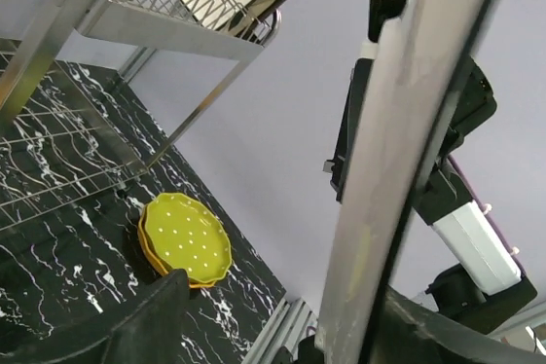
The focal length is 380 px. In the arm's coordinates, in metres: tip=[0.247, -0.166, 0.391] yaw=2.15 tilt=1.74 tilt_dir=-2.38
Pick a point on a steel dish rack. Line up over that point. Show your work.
Steel dish rack: at (240, 37)
Going straight down, the gripper lands: below the picture
Gap right in the picture ≈ -0.047 m
Gap up in the picture ≈ 0.396 m
Picture right, in the arm's axes = (cos(yaw), sin(yaw)) = (cos(2.15), sin(2.15)) = (-0.547, 0.837)
Picture up, in the arm's axes = (-sin(yaw), cos(yaw)) = (-0.837, -0.547)
Move = gap right * picture right + gap up * picture up = -0.047 * (-0.547, 0.837) + 0.396 * (-0.837, -0.547) = (-0.306, -0.256) m
Goal = tip + move = (0.247, -0.166) + (-0.306, -0.256) = (-0.059, -0.422) m
Distance to move = sqrt((-0.306)^2 + (-0.256)^2) = 0.399 m
Lined up to begin with (within 0.02 m)? 0.399 >= 0.02, so no
